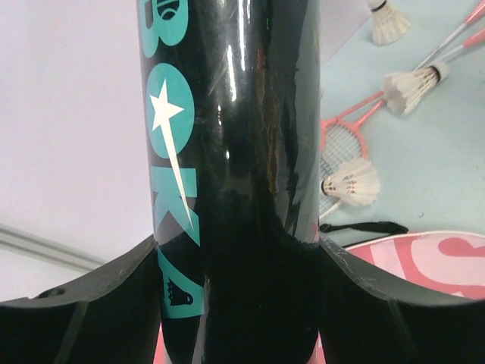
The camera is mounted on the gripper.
the white shuttlecock at (354, 183) grip opening ... 6.2 cm
the white shuttlecock at (354, 183) depth (from camera) ... 40.0 cm
